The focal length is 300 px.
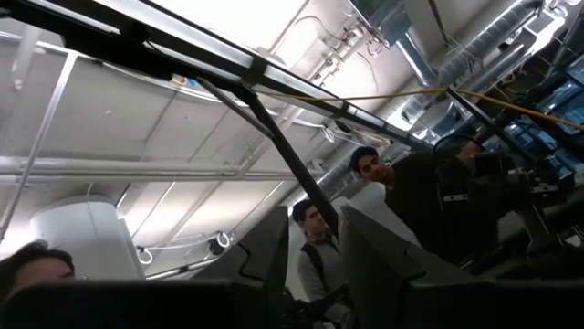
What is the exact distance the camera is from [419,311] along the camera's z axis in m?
0.055

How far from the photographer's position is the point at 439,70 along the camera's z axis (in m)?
3.795

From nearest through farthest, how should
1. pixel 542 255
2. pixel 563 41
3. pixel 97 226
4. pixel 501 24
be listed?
pixel 542 255
pixel 97 226
pixel 501 24
pixel 563 41

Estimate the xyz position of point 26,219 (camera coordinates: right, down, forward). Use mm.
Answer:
(-2078, 415, 2299)

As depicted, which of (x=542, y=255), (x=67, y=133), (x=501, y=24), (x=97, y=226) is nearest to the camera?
(x=542, y=255)

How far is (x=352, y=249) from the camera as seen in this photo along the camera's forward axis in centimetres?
9.0

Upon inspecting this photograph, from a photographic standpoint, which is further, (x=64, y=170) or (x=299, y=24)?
(x=299, y=24)

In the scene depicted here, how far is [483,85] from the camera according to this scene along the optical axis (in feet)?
13.973

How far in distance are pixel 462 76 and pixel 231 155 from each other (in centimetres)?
333.4

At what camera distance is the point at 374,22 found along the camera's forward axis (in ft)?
7.951

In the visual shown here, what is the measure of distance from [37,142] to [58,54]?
0.506m

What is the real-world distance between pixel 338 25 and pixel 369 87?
102.2cm

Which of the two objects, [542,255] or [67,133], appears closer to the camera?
[542,255]

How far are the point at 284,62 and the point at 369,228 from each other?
2.752m

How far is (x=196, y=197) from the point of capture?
347.6 cm

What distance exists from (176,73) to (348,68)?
2569mm

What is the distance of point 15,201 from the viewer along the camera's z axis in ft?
5.501

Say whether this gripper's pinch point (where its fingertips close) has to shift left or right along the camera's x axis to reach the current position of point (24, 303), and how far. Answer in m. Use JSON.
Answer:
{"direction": "left", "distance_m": 0.042}

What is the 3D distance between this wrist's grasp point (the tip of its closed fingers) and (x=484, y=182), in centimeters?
53.4

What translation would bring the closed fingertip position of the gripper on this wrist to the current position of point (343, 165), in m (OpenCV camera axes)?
(0.782, -0.035, 4.256)

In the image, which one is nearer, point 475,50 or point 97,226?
point 97,226

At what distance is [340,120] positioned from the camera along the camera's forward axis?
2533mm

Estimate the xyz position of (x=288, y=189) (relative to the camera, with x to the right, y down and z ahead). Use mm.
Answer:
(-17, 341, 4466)

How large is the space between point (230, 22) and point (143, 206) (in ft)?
6.742

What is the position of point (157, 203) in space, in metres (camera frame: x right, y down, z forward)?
(-1.422, 0.389, 3.156)

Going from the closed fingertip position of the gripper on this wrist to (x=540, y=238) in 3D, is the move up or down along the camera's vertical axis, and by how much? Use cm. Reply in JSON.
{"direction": "down", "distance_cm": 12.4}

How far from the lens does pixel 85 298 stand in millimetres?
35
